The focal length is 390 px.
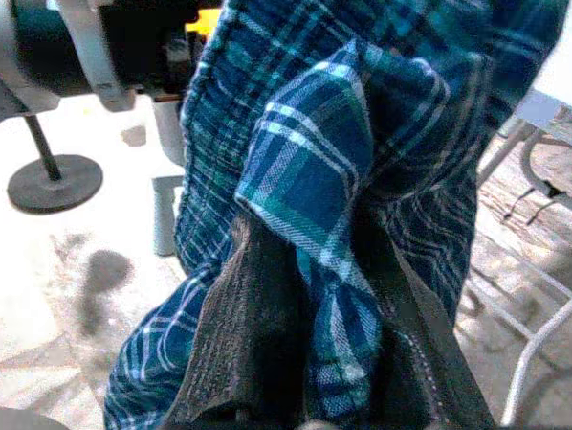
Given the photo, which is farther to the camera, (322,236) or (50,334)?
(50,334)

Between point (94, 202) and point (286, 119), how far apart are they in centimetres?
126.0

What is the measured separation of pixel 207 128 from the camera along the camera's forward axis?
0.106 meters

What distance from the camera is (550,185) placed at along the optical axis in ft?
2.839

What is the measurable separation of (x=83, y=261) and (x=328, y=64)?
1.120 metres

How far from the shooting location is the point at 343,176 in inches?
2.45

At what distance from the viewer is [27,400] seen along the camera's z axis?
823 mm

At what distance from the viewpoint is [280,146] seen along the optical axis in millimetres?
62

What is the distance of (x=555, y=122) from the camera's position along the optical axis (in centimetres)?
47.9

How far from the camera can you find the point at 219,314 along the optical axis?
0.195 ft

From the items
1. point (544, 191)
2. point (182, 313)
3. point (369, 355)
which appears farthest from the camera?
point (544, 191)

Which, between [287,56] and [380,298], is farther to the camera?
[287,56]

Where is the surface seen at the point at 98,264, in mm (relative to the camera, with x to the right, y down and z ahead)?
(-505, 133, 1027)

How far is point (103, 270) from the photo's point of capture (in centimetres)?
101.8

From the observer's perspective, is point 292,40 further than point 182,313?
No

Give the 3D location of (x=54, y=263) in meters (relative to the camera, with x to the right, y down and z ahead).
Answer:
(-0.619, 0.130, 1.017)

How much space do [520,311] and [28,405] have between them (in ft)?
4.017

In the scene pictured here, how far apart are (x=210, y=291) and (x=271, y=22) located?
0.061 metres

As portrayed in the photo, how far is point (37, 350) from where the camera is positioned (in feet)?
2.895

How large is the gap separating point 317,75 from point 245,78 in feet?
0.115

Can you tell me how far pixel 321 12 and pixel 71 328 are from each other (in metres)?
1.032

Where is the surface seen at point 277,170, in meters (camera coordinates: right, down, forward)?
(-0.001, -0.007, 0.062)

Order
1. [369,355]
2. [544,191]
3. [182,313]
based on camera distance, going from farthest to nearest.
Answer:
[544,191] → [182,313] → [369,355]
